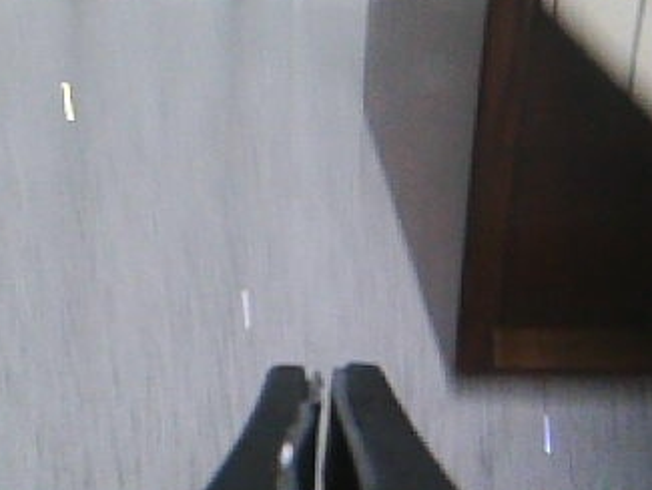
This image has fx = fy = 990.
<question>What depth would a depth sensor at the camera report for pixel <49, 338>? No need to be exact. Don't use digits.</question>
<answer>Thirty-one centimetres.</answer>
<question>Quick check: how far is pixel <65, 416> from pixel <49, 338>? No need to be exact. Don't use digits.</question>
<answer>Four centimetres.</answer>
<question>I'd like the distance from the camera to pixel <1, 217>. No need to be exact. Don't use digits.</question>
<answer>Thirty-eight centimetres.</answer>
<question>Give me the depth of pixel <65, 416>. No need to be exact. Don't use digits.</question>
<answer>Twenty-eight centimetres.</answer>
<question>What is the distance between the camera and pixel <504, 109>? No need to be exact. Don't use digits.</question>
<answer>Twenty-six centimetres.</answer>
